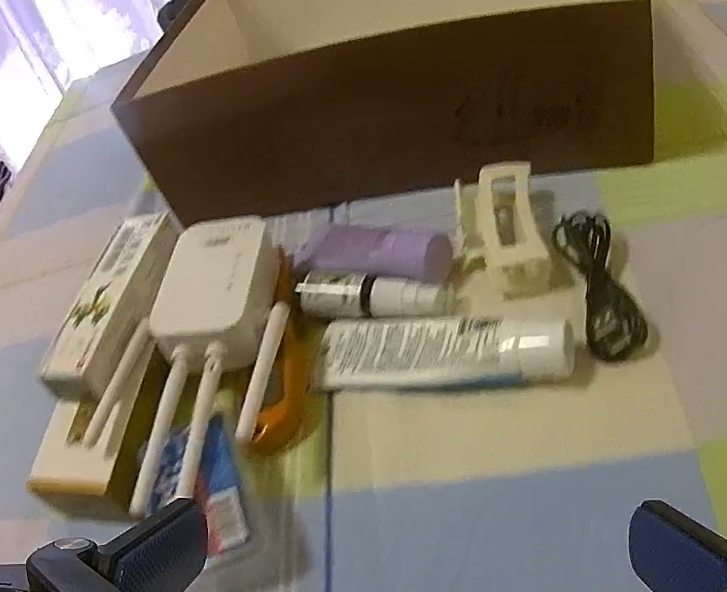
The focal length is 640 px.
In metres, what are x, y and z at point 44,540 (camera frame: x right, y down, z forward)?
(-0.188, 0.136, 0.327)

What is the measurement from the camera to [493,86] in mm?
364

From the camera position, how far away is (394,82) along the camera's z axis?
36.9 centimetres

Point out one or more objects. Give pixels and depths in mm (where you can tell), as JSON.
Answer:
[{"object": "small bottle", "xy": [371, 296], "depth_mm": 355}, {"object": "black cable", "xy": [602, 286]}, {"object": "white tube", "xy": [446, 349], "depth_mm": 322}, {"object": "blue packet", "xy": [212, 486], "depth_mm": 285}, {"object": "purple tube", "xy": [383, 251], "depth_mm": 365}, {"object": "brown open box", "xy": [402, 113], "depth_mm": 387}]

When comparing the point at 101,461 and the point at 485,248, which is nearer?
the point at 101,461

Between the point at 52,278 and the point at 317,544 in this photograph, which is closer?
the point at 317,544

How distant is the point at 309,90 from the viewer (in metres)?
0.381

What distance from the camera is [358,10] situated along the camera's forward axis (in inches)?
22.76

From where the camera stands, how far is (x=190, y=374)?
35.2 centimetres

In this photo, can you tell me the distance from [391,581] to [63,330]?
0.741 ft

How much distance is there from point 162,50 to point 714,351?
0.438 meters

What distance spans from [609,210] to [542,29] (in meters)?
0.116

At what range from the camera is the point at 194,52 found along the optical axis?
1.699 feet

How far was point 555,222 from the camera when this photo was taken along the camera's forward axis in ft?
1.237

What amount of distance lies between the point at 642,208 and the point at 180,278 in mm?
273

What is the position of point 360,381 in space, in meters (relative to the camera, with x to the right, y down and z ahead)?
(-0.001, 0.044, 0.337)

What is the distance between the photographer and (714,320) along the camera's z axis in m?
0.300
